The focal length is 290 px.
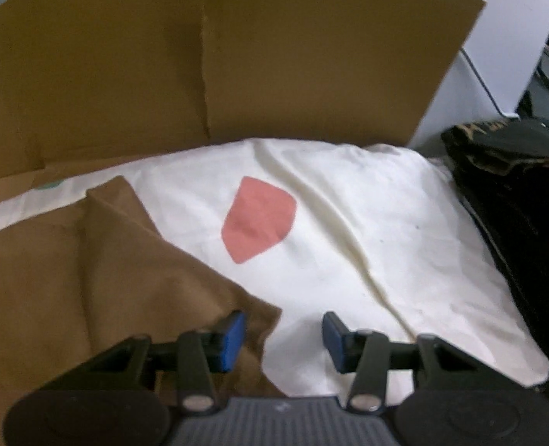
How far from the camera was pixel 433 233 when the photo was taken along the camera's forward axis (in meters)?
0.212

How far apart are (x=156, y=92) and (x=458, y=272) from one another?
0.995ft

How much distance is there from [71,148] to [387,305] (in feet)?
1.105

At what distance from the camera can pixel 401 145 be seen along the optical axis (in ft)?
0.986

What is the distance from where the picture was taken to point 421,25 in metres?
0.176

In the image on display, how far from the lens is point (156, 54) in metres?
0.208

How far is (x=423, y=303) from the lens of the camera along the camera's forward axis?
0.171 meters

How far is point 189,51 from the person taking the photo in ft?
0.700

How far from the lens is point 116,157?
27.3 cm

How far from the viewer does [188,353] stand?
0.081 metres

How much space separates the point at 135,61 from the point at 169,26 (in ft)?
0.144

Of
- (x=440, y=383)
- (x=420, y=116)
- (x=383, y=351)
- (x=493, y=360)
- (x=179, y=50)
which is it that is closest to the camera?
(x=440, y=383)

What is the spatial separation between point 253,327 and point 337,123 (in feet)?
0.699

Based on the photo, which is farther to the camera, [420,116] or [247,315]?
[420,116]

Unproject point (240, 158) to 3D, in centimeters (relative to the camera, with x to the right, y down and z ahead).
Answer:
(-3.0, -5.7, 24.9)

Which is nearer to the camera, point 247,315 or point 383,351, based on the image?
point 383,351

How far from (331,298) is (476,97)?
316 mm

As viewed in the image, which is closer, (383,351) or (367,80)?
(383,351)

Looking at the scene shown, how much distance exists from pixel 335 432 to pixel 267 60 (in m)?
0.245

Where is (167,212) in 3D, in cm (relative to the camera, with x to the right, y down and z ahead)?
(-7.8, -0.9, 20.1)

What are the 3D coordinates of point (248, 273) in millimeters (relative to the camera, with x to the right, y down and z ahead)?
(-16, 31, 177)

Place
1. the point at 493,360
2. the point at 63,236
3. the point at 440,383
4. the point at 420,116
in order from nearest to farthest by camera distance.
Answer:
the point at 440,383 < the point at 493,360 < the point at 63,236 < the point at 420,116

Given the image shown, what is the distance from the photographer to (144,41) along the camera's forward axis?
197mm
